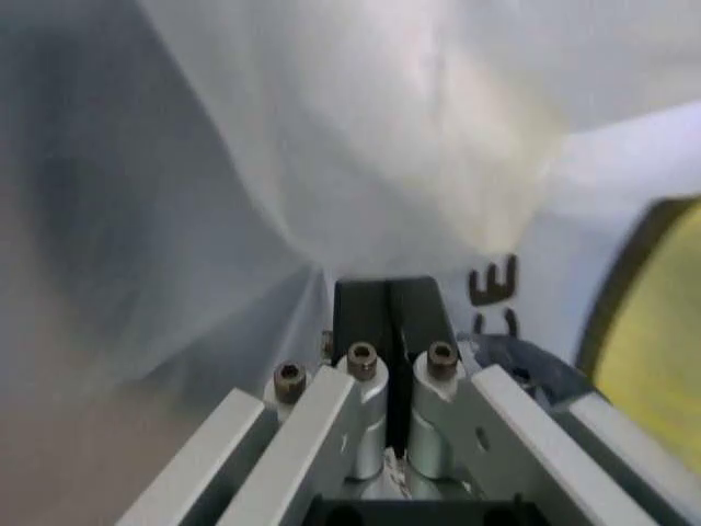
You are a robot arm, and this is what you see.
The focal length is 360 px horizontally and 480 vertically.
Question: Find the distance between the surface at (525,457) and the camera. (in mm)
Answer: 62 mm

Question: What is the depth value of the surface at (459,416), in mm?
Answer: 80 mm

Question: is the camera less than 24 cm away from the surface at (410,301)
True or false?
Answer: True

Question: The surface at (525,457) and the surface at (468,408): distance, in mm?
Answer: 16 mm

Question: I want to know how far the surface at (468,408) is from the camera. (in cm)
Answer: 7.7 cm

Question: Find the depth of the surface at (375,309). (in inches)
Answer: 4.5 in

